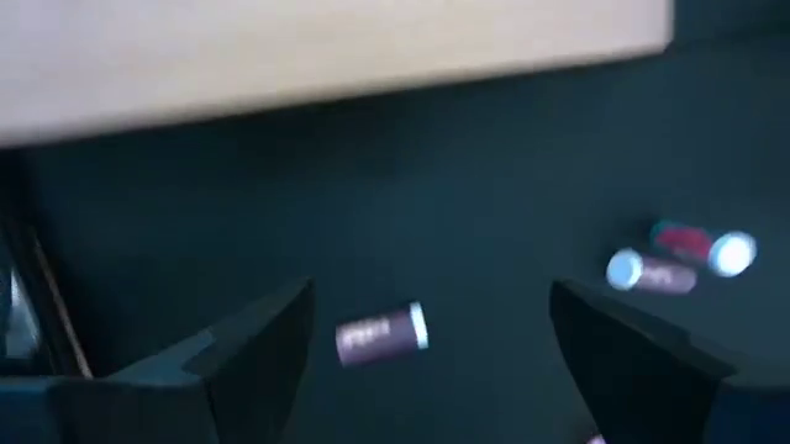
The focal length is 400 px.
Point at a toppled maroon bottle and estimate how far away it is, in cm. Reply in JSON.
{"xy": [383, 334], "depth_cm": 28.3}
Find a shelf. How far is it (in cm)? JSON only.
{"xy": [332, 56], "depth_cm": 21.2}
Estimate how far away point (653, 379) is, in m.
0.07
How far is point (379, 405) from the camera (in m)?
0.32
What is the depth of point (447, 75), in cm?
22.4
